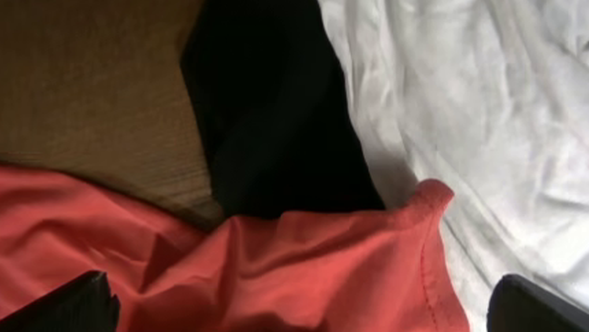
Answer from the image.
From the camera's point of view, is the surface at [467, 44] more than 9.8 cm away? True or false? true
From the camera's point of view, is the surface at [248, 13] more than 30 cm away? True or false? false
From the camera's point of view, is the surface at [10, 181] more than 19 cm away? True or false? true
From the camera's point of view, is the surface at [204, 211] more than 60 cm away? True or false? false
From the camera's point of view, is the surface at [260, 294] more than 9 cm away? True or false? true
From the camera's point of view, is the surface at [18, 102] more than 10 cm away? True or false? true
